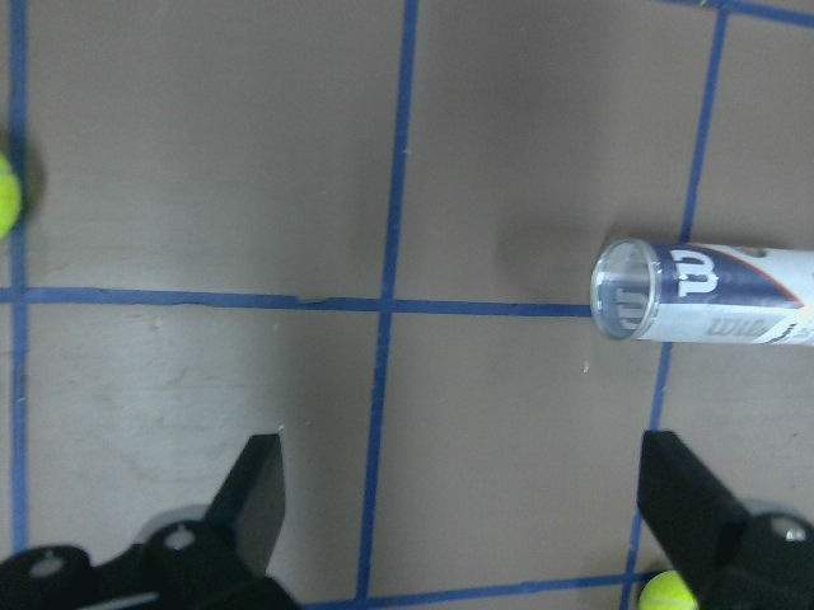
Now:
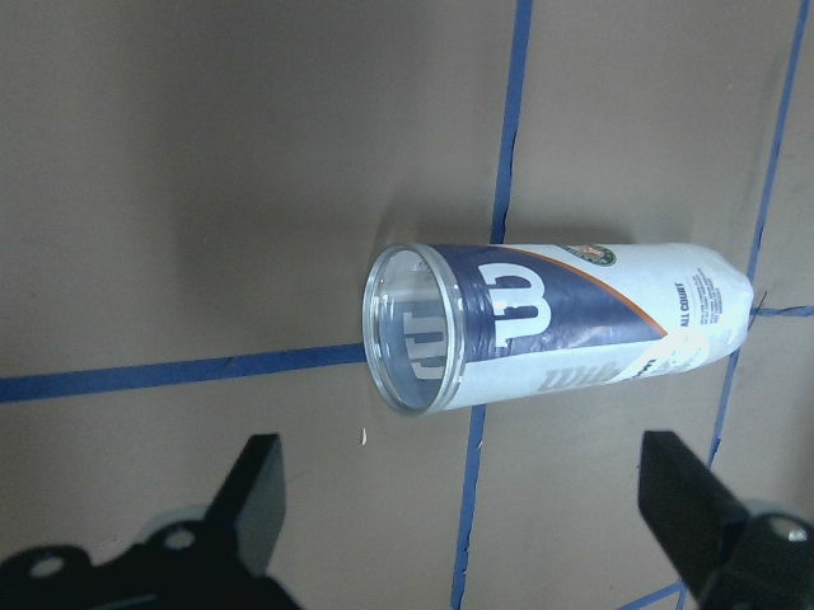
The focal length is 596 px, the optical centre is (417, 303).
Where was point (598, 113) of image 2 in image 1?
[761, 161]
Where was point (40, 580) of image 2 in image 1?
on the gripper
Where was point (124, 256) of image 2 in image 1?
[469, 240]
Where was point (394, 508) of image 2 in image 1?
[602, 421]
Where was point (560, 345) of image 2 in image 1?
[722, 301]
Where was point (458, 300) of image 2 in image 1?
[658, 271]
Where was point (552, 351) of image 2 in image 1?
[717, 305]
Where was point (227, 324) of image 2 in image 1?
[515, 283]
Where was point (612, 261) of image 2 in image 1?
[765, 255]
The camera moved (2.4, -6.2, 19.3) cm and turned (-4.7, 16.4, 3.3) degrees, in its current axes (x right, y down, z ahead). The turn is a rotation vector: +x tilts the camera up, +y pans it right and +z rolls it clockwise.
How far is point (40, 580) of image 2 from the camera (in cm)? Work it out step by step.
Match in image 1: it moves with the camera, so can't triangulate
Depth: about 8.9 cm
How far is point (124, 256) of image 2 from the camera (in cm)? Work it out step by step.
Match in image 1: (469, 240)
Lens distortion: small
Corrected for the turn = (469, 240) rotated by (4.7, -16.4, -3.3) degrees = (291, 190)
Parallax in x = 291 - 124 = 167 px
Pixels from centre = 291 - 417 = -126 px
Depth = (focal length * move right - pixels from centre * move ahead) / parallax = (596 * 2.4 - (-126) * 19.3) / 167 = (1430.4 - (-2431.8)) / 167 = 3862.2 / 167 = 23.1 cm
